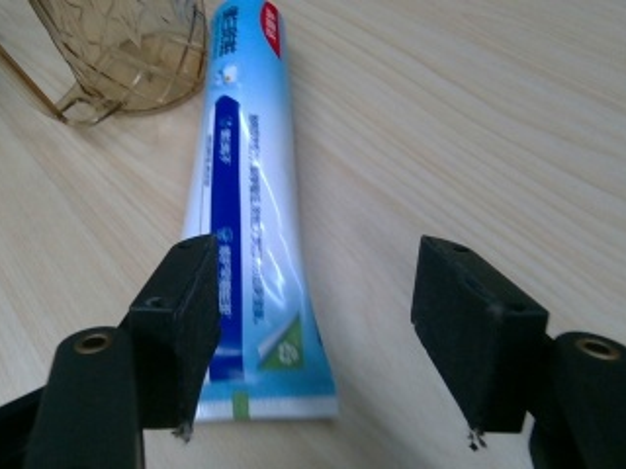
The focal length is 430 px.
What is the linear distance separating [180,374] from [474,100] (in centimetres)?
19.8

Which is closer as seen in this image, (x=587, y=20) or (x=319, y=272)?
(x=319, y=272)

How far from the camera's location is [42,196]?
0.598ft

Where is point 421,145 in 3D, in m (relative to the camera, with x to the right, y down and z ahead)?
(0.049, -0.041, 0.199)

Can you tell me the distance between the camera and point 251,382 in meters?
0.131

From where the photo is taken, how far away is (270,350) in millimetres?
133

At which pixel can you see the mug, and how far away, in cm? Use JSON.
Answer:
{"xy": [126, 51], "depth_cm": 17.9}

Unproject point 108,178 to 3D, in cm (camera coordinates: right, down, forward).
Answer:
(-9.4, -2.6, 18.8)

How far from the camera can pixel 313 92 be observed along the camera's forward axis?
21.8 cm

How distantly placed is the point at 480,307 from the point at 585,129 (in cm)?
17.2

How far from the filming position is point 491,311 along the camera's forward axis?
0.072 metres

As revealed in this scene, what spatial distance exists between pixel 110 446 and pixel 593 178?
0.207m

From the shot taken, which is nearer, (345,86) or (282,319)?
(282,319)

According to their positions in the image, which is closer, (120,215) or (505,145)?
(120,215)

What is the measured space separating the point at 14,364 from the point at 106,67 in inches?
5.08

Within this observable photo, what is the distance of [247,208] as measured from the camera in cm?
15.1

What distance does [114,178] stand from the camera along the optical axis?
0.188 metres

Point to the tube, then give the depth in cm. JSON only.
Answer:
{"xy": [249, 196], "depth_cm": 15.2}

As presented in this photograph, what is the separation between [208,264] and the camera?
0.281 ft
